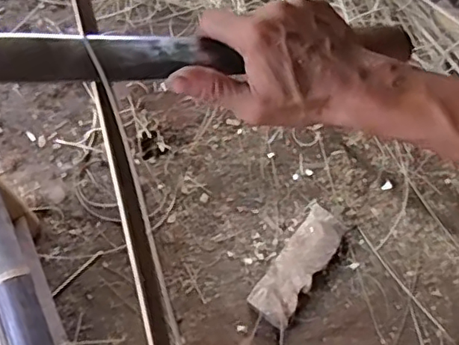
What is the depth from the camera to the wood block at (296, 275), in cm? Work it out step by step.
Edges: (333, 215), (263, 319)
Real size parallel to the image plane ≈ 30.1 cm
Apparent size = √((333 − 263)² + (319 − 215)²) = 125 px
Focal length ≈ 580 px
Distance = focal length × real size ÷ apparent size = 580 × 30.1 ÷ 125 = 139.7 cm
